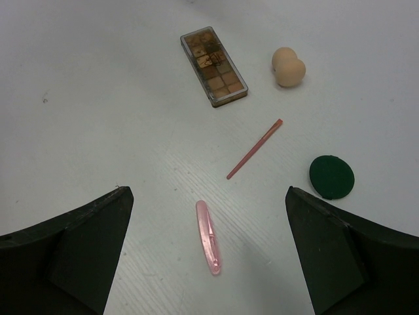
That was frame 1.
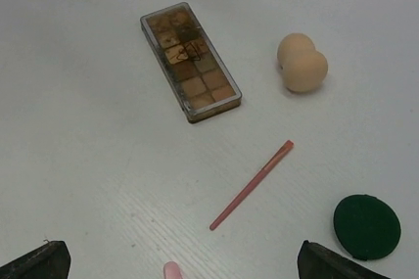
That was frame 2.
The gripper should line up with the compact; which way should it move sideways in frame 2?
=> Right.
